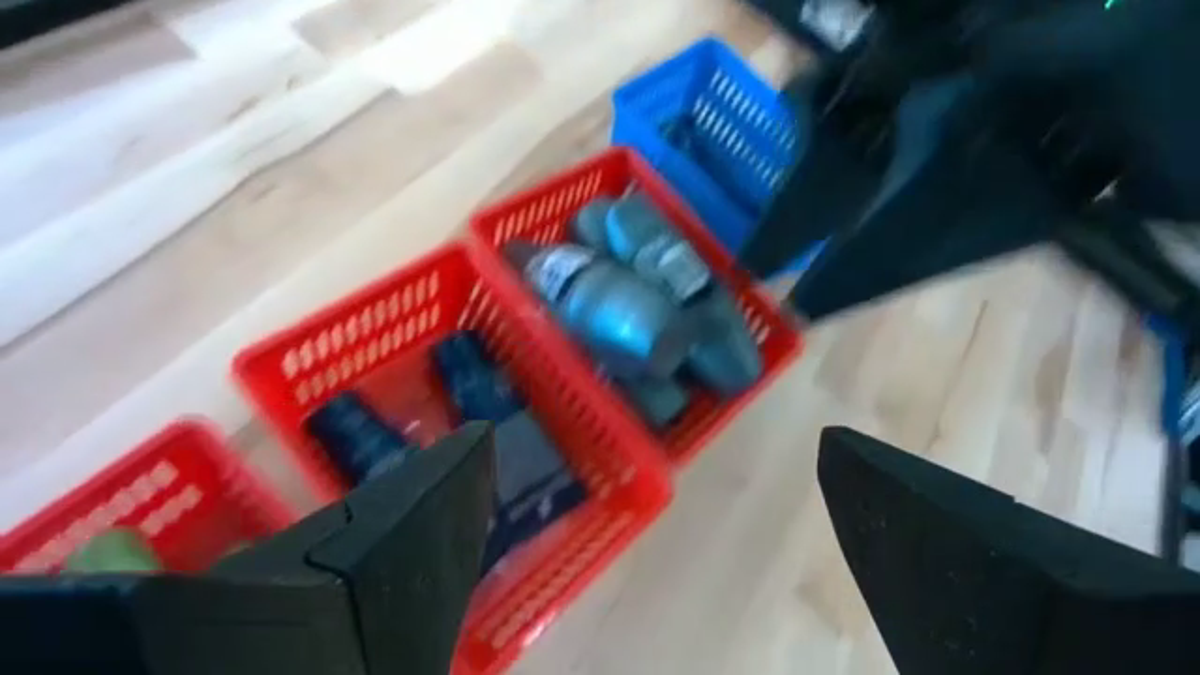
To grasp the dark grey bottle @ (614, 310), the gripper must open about 4.6 cm.
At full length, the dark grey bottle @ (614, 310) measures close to 10.2 cm.
